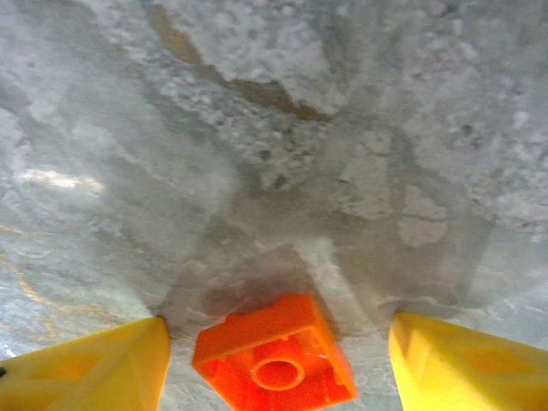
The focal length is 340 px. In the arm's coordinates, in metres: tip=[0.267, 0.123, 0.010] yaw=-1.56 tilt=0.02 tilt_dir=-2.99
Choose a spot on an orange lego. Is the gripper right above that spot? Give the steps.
Orange lego: pixel (271, 359)
Where the gripper would land: (278, 332)
Offset right in the image ≈ -0.002 m
Offset up in the image ≈ 0.005 m (measured in the arm's xy plane; from this camera angle, the point appears below the landing spot)
Image right, in the arm's axes = (cos(yaw), sin(yaw)) = (cos(-1.56), sin(-1.56)) = (0.011, -1.000)
Image up, in the arm's axes = (-sin(yaw), cos(yaw)) = (1.000, 0.011)
Move = offset right × image right + offset up × image up = -0.002 × (0.011, -1.000) + 0.005 × (1.000, 0.011) = (0.005, 0.002) m
Goal = tip + move = (0.267, 0.123) + (0.005, 0.002) = (0.272, 0.125) m
Length of the move = √(0.005² + 0.002²) = 0.005 m
Lined up (within 0.02 m)? 0.005 < 0.02, so yes
